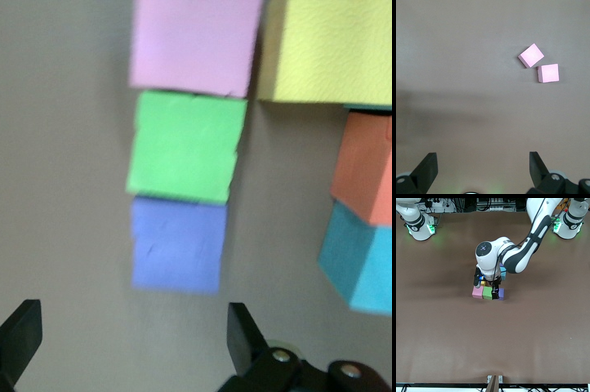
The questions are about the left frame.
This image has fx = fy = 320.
the yellow block at pixel (336, 49) left or right of hand: right
TCP to the orange block at pixel (379, 168) along tool axis (centimetres): 1.7
fingertip-to-orange block at pixel (379, 168) lateral offset (centimetres; positive means right): 13.5
EE-frame vertical error the purple block at pixel (179, 243) (centimetres; use signs: + is up): 3.2
